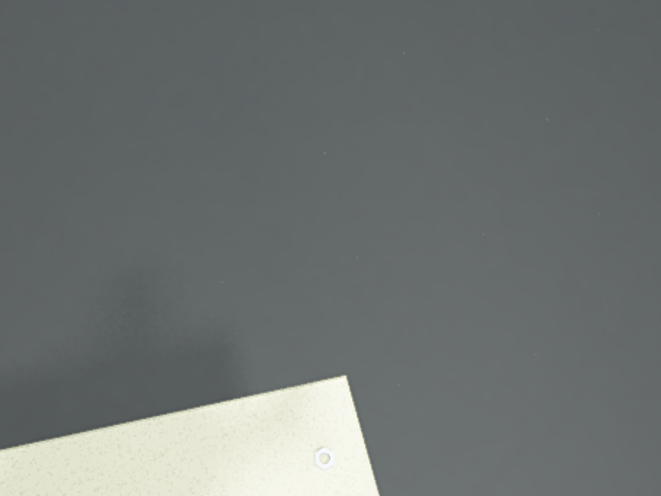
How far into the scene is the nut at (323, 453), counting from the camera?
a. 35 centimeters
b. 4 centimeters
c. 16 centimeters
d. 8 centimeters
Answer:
a
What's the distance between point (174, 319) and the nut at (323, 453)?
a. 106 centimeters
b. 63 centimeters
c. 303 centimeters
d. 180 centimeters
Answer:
a
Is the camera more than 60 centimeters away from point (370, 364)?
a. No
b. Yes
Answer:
b
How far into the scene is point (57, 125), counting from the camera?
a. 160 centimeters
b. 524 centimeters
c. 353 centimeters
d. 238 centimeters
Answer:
a
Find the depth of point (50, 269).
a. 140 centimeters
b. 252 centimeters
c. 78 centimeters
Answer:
a
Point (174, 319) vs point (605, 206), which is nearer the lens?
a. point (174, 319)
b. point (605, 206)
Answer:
a
